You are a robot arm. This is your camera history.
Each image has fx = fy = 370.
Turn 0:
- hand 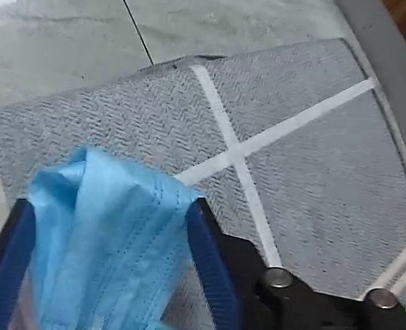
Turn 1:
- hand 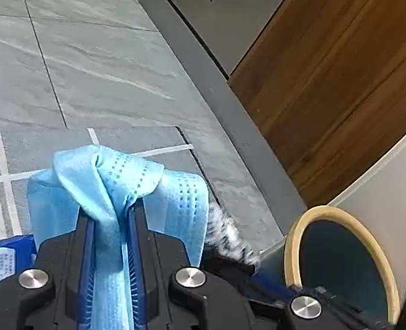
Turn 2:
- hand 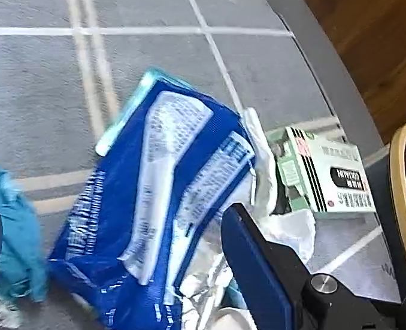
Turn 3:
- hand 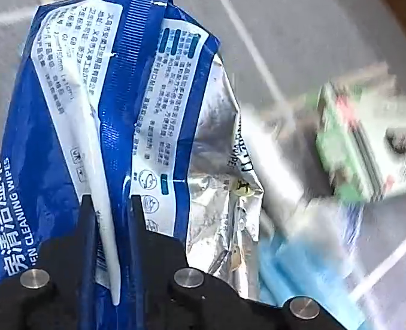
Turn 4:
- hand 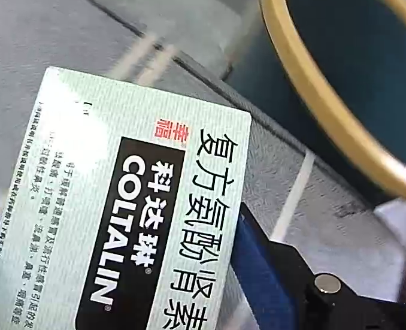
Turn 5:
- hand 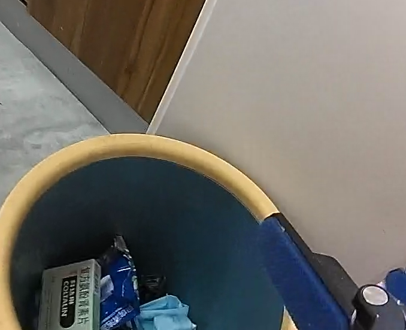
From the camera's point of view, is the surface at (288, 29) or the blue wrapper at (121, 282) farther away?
The blue wrapper at (121, 282)
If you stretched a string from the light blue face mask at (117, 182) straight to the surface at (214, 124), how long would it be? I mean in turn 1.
89.3 centimeters
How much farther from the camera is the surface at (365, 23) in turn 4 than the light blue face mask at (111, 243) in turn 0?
26.0 centimeters
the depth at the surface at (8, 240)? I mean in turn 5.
22.1 centimeters
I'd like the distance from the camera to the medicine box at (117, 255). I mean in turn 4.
9.8 centimeters
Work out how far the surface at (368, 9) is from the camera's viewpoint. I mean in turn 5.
23.9 centimeters
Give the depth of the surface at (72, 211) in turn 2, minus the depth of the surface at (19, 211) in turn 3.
7.5 centimeters
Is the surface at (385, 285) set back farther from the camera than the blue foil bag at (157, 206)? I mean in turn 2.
Yes
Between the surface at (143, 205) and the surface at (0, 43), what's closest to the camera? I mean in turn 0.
The surface at (143, 205)
